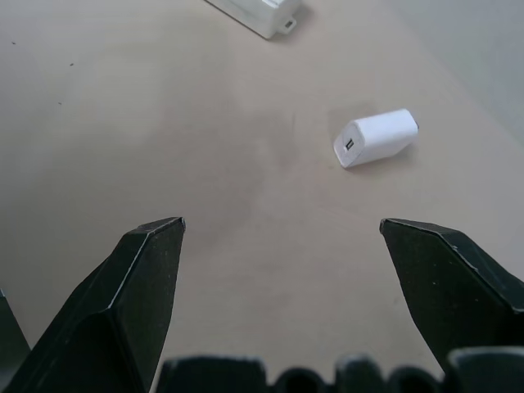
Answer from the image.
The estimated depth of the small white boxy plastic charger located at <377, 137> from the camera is 8.8 inches.
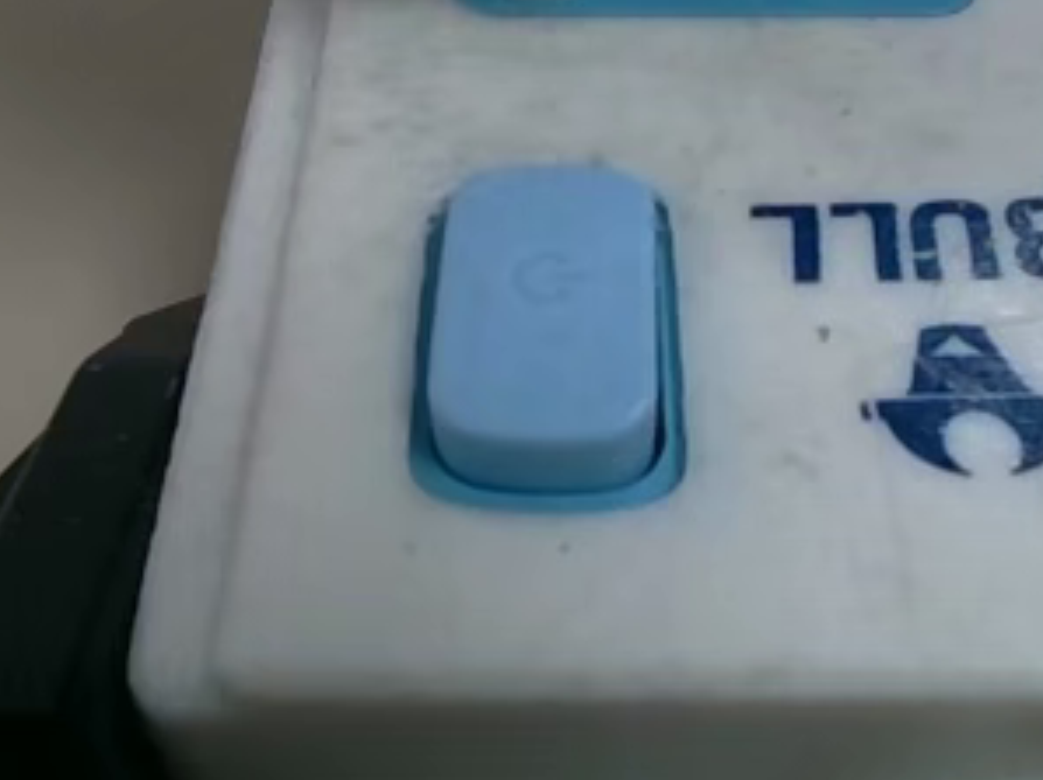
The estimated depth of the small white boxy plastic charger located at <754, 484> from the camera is 2.5 inches.
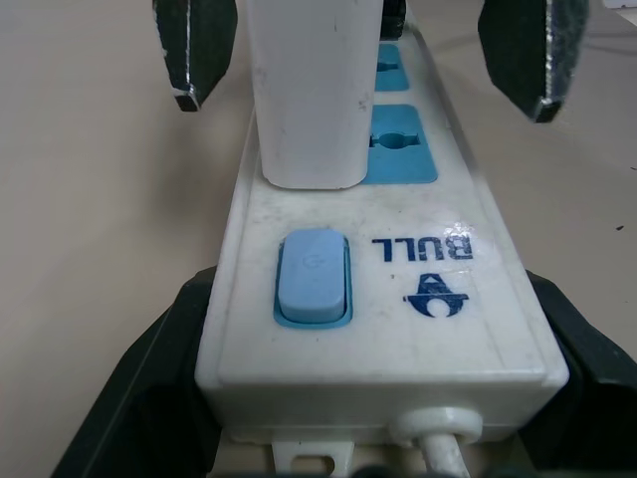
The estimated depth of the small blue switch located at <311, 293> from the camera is 2.6 inches.
